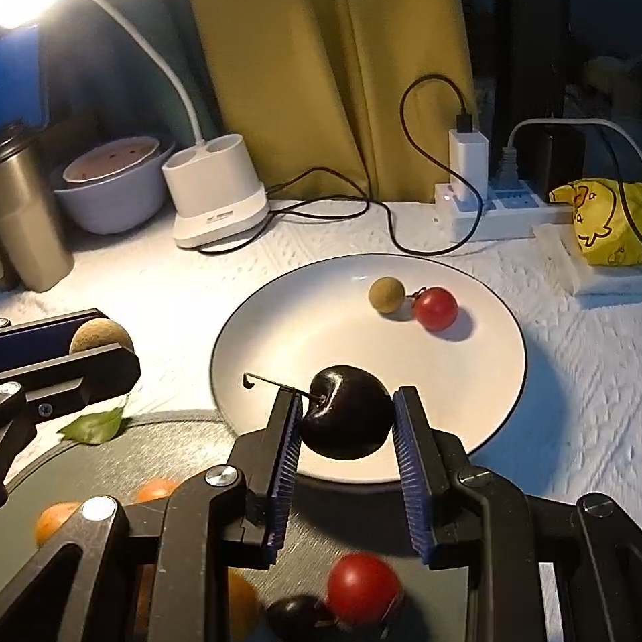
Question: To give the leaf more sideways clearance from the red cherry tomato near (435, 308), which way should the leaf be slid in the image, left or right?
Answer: left

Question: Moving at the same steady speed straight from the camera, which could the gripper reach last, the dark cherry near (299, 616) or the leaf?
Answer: the leaf

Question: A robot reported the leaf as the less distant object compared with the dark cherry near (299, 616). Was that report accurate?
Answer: no

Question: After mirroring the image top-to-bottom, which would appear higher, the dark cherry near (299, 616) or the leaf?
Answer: the dark cherry

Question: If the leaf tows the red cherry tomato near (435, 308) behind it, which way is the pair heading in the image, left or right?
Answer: left

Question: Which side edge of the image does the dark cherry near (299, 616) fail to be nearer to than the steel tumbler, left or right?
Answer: left

